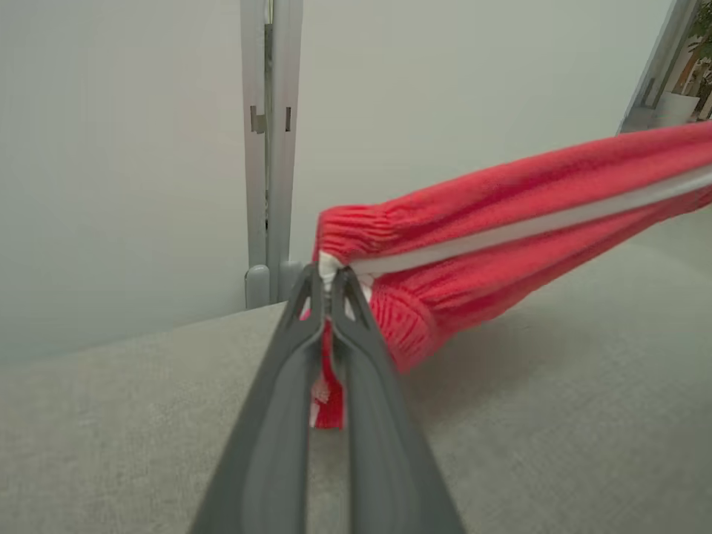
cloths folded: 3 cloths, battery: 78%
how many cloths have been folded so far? 3 cloths
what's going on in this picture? a gripper is pinching a red cloth with a white stripe above a grey carpet-like surface, with pale panels behind it.
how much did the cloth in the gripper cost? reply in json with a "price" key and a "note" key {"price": null, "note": "can't tell the price from the photo"}
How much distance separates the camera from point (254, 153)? 49.4cm
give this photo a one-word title pinched
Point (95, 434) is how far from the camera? 20.3cm
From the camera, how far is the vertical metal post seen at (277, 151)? 51.0cm
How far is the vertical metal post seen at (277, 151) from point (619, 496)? 49.6cm
